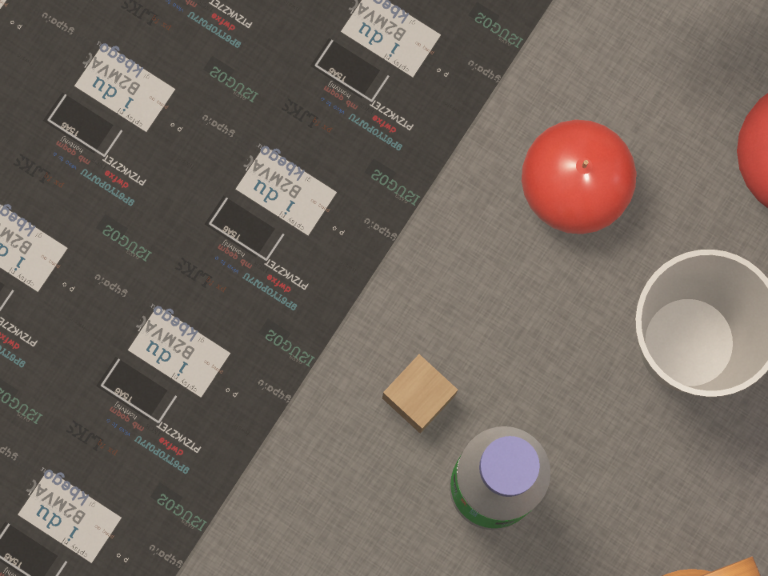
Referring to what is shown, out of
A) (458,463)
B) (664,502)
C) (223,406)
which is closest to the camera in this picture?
(458,463)

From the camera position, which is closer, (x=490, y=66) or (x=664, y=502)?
(x=664, y=502)

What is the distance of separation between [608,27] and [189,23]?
0.803 meters

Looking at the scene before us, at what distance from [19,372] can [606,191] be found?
884mm

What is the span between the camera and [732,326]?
143.4 cm

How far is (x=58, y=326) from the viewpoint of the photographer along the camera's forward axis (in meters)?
2.165

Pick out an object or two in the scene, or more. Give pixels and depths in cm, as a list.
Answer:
- cup (705, 323): 143.9 cm
- bottle (499, 478): 129.1 cm

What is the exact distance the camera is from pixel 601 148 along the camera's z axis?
139.9 centimetres

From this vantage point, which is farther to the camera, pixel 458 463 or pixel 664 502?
pixel 664 502

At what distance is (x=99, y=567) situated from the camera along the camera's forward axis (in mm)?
2134

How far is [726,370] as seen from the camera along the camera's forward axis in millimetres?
1428

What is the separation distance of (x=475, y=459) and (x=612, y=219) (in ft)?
0.587

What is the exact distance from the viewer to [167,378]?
2160 millimetres

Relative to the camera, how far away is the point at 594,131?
1.405 meters

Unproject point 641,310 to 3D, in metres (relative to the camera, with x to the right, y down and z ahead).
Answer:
(0.138, 0.012, 1.360)

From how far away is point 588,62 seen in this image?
1.465 meters

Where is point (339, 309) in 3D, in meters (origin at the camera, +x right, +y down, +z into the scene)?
(-0.038, 0.018, 2.173)

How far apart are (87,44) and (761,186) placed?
93.8 centimetres
